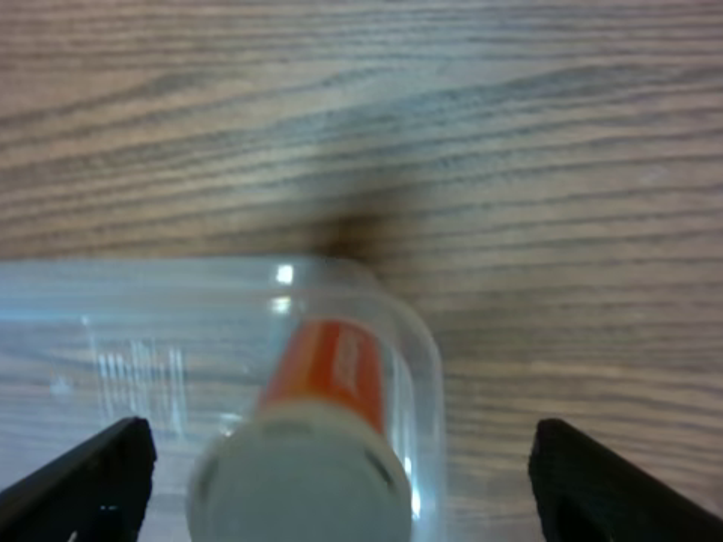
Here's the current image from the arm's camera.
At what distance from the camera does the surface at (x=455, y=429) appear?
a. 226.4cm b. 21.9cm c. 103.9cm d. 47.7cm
b
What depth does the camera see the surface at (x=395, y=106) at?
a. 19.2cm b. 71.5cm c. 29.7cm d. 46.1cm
a
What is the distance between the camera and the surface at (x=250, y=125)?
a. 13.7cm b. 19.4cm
b
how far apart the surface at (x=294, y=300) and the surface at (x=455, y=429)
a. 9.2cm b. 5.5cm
a
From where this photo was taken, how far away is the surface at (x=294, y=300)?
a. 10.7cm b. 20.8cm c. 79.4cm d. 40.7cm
b
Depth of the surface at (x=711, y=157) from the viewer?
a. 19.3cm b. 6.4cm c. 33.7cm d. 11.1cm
a
